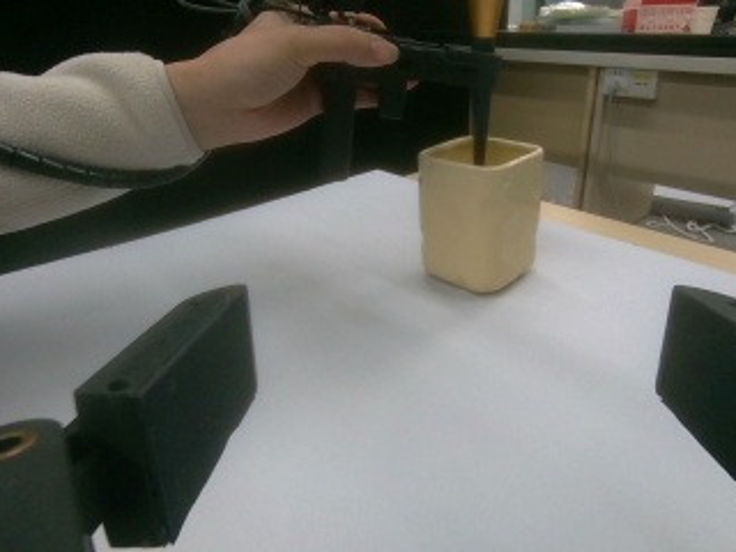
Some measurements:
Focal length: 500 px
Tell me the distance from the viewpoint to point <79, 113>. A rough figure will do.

32cm

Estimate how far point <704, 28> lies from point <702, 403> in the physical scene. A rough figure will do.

197cm

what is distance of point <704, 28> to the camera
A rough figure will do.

154cm

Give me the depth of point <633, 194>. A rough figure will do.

194cm

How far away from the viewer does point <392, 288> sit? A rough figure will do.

43cm

